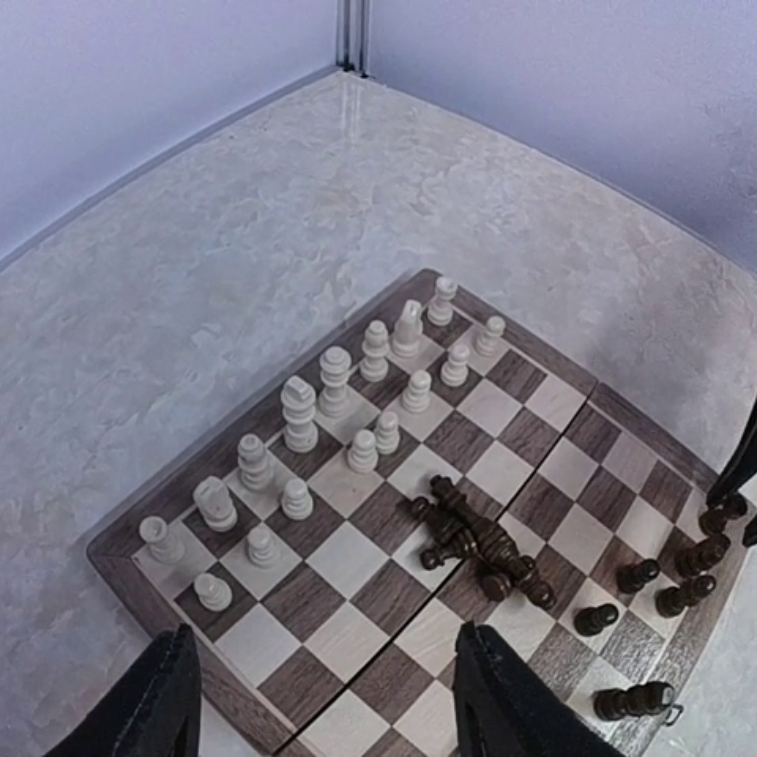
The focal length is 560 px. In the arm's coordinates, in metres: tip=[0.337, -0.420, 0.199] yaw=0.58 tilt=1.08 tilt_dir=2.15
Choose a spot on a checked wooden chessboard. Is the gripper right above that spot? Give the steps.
Checked wooden chessboard: at (328, 650)
Going straight down, the gripper lands at: (324, 701)
Error right in the picture: about 0.002 m
Error up in the picture: about 0.025 m
Picture right, in the arm's axes = (cos(yaw), sin(yaw)) = (cos(0.58), sin(0.58)) = (0.836, 0.548)
Picture up, in the arm's axes = (-sin(yaw), cos(yaw)) = (-0.548, 0.836)
Move = error right * picture right + error up * picture up = 0.002 * (0.836, 0.548) + 0.025 * (-0.548, 0.836) = (-0.012, 0.022) m
Goal = tip + move = (0.337, -0.420) + (-0.012, 0.022) = (0.325, -0.398) m
Distance to move = sqrt((-0.012)^2 + 0.022^2) = 0.025 m
Lined up (within 0.02 m)? 0.025 >= 0.02, so no
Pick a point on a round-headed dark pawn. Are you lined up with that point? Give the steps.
Round-headed dark pawn: at (592, 622)
Going straight down, the gripper lands at: (324, 701)
Error right in the picture: about 0.131 m
Error up in the picture: about 0.025 m
Picture right, in the arm's axes = (cos(yaw), sin(yaw)) = (cos(0.58), sin(0.58)) = (0.836, 0.548)
Picture up, in the arm's axes = (-sin(yaw), cos(yaw)) = (-0.548, 0.836)
Move = error right * picture right + error up * picture up = 0.131 * (0.836, 0.548) + 0.025 * (-0.548, 0.836) = (0.096, 0.093) m
Goal = tip + move = (0.337, -0.420) + (0.096, 0.093) = (0.433, -0.327) m
Distance to move = sqrt(0.096^2 + 0.093^2) = 0.134 m
Lined up (within 0.02 m)? 0.134 >= 0.02, so no
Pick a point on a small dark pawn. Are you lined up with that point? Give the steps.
Small dark pawn: at (634, 576)
Going straight down, the gripper lands at: (324, 701)
Error right in the picture: about 0.160 m
Error up in the picture: about 0.045 m
Picture right, in the arm's axes = (cos(yaw), sin(yaw)) = (cos(0.58), sin(0.58)) = (0.836, 0.548)
Picture up, in the arm's axes = (-sin(yaw), cos(yaw)) = (-0.548, 0.836)
Move = error right * picture right + error up * picture up = 0.160 * (0.836, 0.548) + 0.045 * (-0.548, 0.836) = (0.109, 0.125) m
Goal = tip + move = (0.337, -0.420) + (0.109, 0.125) = (0.446, -0.295) m
Distance to move = sqrt(0.109^2 + 0.125^2) = 0.166 m
Lined up (within 0.02 m)? 0.166 >= 0.02, so no
